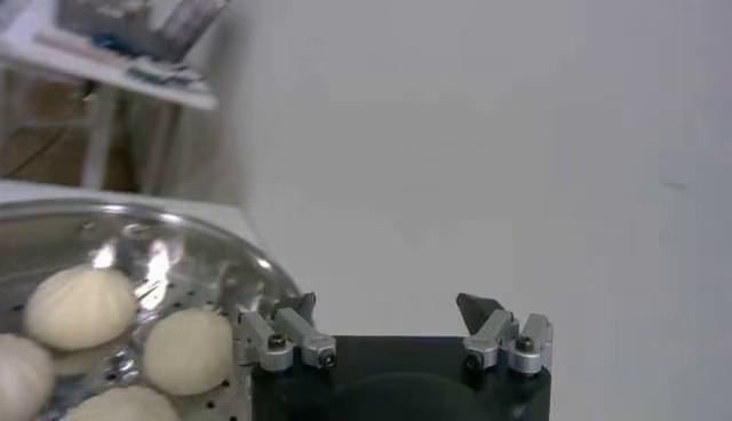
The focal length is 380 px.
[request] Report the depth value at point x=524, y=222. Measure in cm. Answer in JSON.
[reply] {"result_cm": 38.0}
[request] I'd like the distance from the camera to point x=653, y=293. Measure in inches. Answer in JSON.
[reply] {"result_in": 11.5}
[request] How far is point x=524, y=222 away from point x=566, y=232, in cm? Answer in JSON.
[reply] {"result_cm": 4.2}
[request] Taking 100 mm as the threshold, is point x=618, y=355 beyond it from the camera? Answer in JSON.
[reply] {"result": true}
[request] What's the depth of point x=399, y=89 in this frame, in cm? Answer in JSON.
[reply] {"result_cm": 54.0}
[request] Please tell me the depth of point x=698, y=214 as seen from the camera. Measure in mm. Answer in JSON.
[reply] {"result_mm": 280}
